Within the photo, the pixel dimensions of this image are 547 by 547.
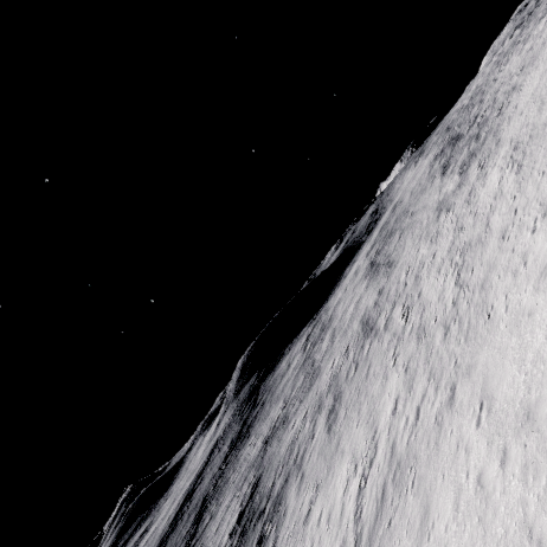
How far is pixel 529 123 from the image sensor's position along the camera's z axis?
61.4 feet

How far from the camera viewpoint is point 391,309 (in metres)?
27.8

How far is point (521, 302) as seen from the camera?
10.6 metres

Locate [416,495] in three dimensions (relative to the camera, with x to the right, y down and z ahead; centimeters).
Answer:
(487, 753, 1196)

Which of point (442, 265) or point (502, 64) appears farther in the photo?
point (502, 64)

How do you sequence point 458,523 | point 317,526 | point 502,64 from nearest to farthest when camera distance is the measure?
point 458,523
point 317,526
point 502,64

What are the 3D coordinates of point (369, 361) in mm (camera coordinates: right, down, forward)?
(7039, 6356, 26206)

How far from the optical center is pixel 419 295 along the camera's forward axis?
22.7 metres

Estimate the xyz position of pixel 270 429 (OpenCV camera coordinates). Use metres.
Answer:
(-0.11, 20.08, 47.88)

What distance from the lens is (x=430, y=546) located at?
9811 millimetres

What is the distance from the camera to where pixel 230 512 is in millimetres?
42558

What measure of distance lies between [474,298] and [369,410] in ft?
33.2

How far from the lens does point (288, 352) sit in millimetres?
77149

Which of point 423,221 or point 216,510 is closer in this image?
point 423,221

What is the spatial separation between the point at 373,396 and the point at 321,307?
5694 centimetres

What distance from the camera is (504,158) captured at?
1998 centimetres

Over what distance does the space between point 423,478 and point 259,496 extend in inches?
1141

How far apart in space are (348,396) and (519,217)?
17.8 m

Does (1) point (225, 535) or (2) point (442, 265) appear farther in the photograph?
(1) point (225, 535)

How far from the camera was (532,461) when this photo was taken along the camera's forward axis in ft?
23.6

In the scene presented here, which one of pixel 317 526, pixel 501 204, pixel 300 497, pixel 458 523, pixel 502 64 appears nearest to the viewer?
pixel 458 523

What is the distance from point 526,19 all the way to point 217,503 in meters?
84.0

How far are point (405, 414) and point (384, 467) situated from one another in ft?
8.06
